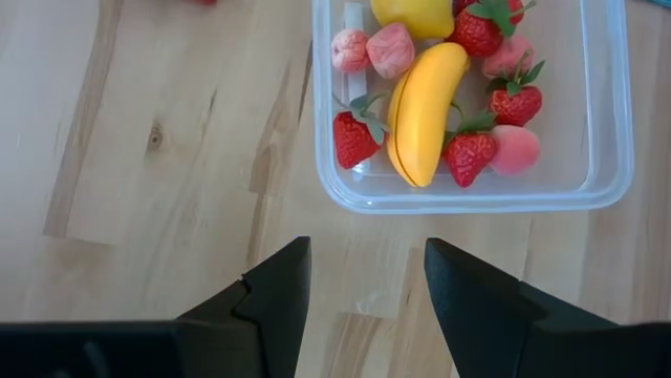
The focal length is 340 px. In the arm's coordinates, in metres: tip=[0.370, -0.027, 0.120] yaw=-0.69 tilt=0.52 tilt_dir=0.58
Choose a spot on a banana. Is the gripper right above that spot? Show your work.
Banana: pixel (427, 84)
Going straight down, the gripper lands at: (326, 246)
Error right in the image ≈ 0.055 m
Error up in the image ≈ 0.096 m
Image right, in the arm's axes = (cos(yaw), sin(yaw)) = (cos(-0.69), sin(-0.69)) = (0.771, -0.637)
Image up, in the arm's axes = (-sin(yaw), cos(yaw)) = (0.637, 0.771)
Move = error right × image right + error up × image up = 0.055 × (0.771, -0.637) + 0.096 × (0.637, 0.771) = (0.104, 0.039) m
Target = tip + move = (0.370, -0.027) + (0.104, 0.039) = (0.474, 0.012) m
Length of the move = √(0.104² + 0.039²) = 0.111 m
Lined up (within 0.02 m)? 0.111 ≥ 0.02, so no
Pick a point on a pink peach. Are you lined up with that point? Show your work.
Pink peach: pixel (518, 152)
Going straight down, the gripper lands at: (326, 246)
Error right in the image ≈ 0.118 m
Error up in the image ≈ 0.058 m
Image right, in the arm's axes = (cos(yaw), sin(yaw)) = (cos(-0.69), sin(-0.69)) = (0.771, -0.637)
Image up, in the arm's axes = (-sin(yaw), cos(yaw)) = (0.637, 0.771)
Move = error right × image right + error up × image up = 0.118 × (0.771, -0.637) + 0.058 × (0.637, 0.771) = (0.128, -0.030) m
Target = tip + move = (0.370, -0.027) + (0.128, -0.030) = (0.498, -0.057) m
Length of the move = √(0.128² + (-0.030)²) = 0.131 m
Lined up (within 0.02 m)? 0.131 ≥ 0.02, so no
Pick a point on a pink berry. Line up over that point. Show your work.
Pink berry: pixel (350, 59)
Going straight down, the gripper lands at: (326, 246)
Error right in the image ≈ 0.011 m
Error up in the image ≈ 0.114 m
Image right, in the arm's axes = (cos(yaw), sin(yaw)) = (cos(-0.69), sin(-0.69)) = (0.771, -0.637)
Image up, in the arm's axes = (-sin(yaw), cos(yaw)) = (0.637, 0.771)
Move = error right × image right + error up × image up = 0.011 × (0.771, -0.637) + 0.114 × (0.637, 0.771) = (0.081, 0.081) m
Target = tip + move = (0.370, -0.027) + (0.081, 0.081) = (0.451, 0.054) m
Length of the move = √(0.081² + 0.081²) = 0.115 m
Lined up before the move (within 0.02 m)? 0.115 ≥ 0.02, so no
